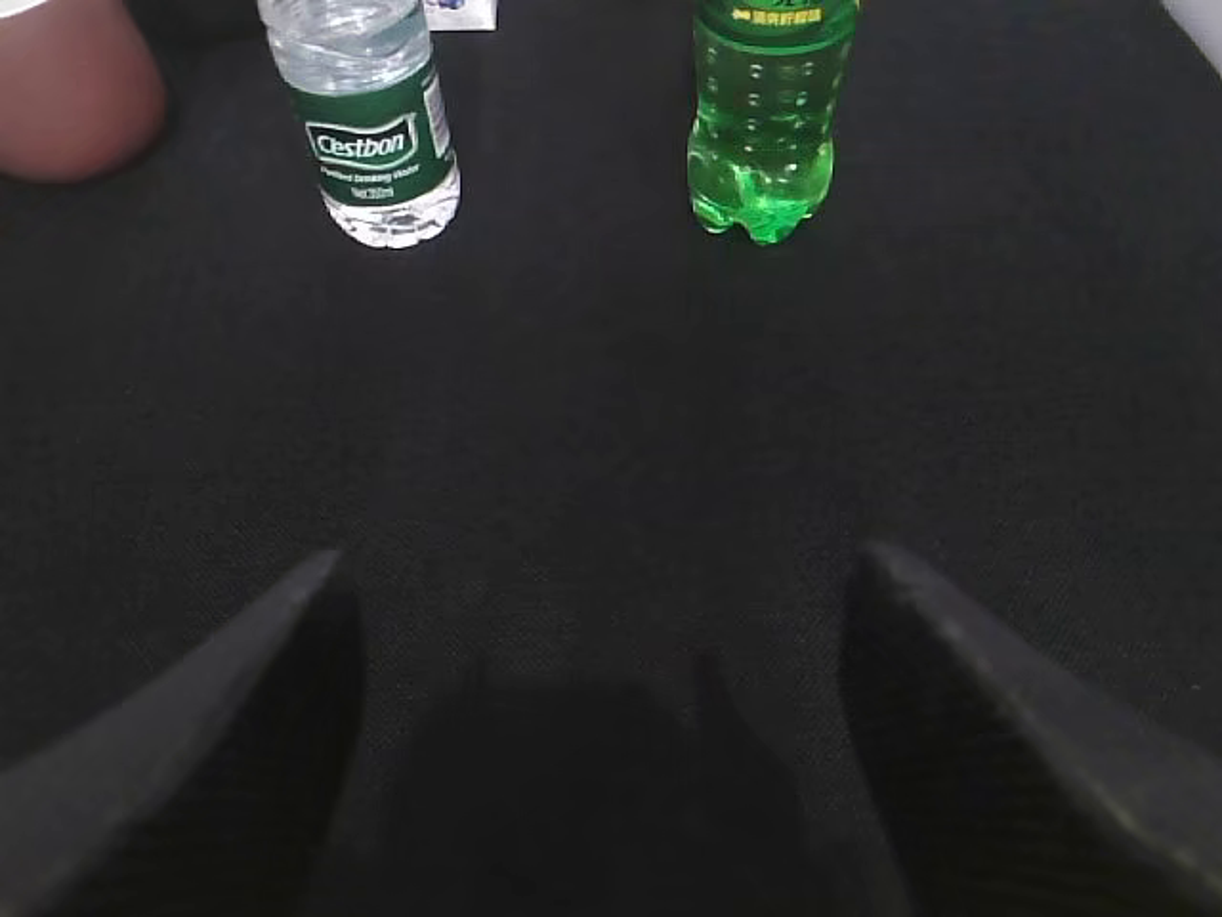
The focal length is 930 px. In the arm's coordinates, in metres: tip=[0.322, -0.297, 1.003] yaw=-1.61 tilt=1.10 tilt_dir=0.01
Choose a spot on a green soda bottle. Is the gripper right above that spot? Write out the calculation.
Green soda bottle: pixel (770, 56)
Spot straight below the gripper: (654, 901)
Error right in the image ≈ 0.054 m
Error up in the image ≈ 0.243 m
Image right, in the arm's axes = (cos(yaw), sin(yaw)) = (cos(-1.61), sin(-1.61)) = (-0.039, -0.999)
Image up, in the arm's axes = (-sin(yaw), cos(yaw)) = (0.999, -0.039)
Move = error right × image right + error up × image up = 0.054 × (-0.039, -0.999) + 0.243 × (0.999, -0.039) = (0.241, -0.063) m
Target = tip + move = (0.322, -0.297) + (0.241, -0.063) = (0.563, -0.360) m
Length of the move = √(0.241² + (-0.063)²) = 0.249 m
Lined up (within 0.02 m)? 0.249 ≥ 0.02, so no
